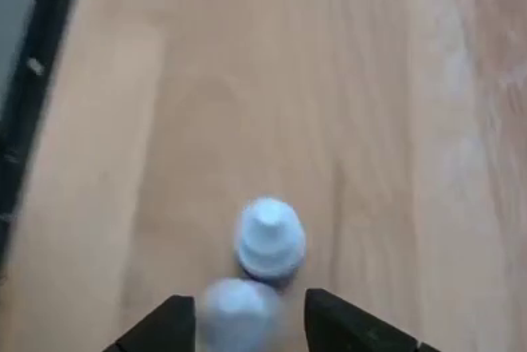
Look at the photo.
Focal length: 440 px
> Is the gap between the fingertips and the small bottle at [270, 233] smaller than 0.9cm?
No.
